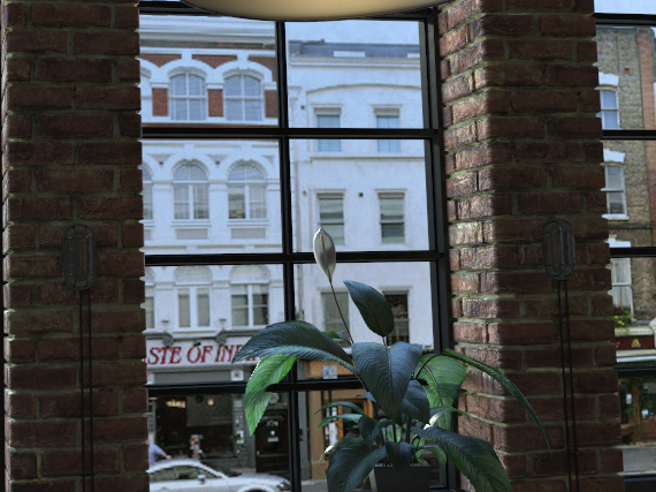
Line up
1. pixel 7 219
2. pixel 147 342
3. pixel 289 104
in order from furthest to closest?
pixel 289 104, pixel 147 342, pixel 7 219

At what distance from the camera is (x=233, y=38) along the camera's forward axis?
9.06 ft

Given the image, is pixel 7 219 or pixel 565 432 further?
pixel 565 432

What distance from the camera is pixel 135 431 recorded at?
232 centimetres

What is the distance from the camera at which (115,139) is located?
2355 mm

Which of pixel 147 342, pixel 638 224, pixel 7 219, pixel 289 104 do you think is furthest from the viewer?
pixel 638 224

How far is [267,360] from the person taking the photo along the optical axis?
2618mm

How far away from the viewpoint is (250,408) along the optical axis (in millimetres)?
2674

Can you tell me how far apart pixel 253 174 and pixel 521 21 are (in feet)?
2.59

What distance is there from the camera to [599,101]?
2.80 m

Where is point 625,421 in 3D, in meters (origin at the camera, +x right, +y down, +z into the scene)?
(0.82, 0.49, 3.11)

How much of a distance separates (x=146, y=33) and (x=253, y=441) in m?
1.13

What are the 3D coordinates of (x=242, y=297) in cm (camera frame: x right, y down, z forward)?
(-23, 14, 273)

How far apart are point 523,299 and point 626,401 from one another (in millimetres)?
624

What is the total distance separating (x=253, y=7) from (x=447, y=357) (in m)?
1.33

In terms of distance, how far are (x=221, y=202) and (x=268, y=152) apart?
0.63 ft

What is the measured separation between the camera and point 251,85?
277cm

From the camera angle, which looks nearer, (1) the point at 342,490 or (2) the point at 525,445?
(1) the point at 342,490

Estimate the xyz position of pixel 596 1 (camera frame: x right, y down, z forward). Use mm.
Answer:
(774, -720, 3164)

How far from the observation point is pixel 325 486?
9.14ft

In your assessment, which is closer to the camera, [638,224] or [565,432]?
[565,432]

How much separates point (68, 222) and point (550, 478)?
1360mm

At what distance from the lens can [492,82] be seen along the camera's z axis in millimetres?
2697
